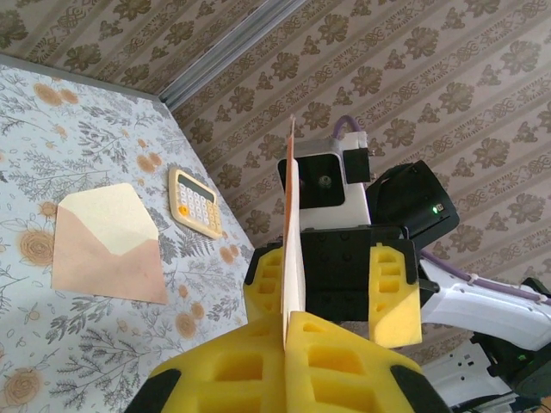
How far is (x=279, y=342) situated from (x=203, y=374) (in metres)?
0.018

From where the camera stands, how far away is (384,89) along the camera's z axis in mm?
756

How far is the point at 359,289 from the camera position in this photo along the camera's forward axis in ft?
0.776

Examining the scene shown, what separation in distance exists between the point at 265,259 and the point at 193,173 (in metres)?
0.588

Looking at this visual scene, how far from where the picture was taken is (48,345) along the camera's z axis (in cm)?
32.5

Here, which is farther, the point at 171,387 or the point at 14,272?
the point at 14,272

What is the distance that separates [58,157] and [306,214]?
1.306ft

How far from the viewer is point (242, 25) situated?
783 millimetres

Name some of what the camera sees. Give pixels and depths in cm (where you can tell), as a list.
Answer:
- envelope [103, 254]: 43.6 cm
- yellow calculator [196, 204]: 65.6 cm
- letter [293, 214]

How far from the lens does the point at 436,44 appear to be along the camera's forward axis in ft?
2.347

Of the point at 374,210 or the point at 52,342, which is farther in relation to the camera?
the point at 52,342

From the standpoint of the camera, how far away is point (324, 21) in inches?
30.20

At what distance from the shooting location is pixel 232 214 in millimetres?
819

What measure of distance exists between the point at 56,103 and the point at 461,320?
635mm

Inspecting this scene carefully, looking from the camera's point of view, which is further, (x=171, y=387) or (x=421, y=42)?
(x=421, y=42)

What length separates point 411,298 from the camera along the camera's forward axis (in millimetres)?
169

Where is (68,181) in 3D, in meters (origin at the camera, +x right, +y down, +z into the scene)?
(-0.285, -0.035, 0.452)

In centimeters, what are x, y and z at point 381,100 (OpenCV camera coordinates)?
(23.5, -24.3, 76.1)
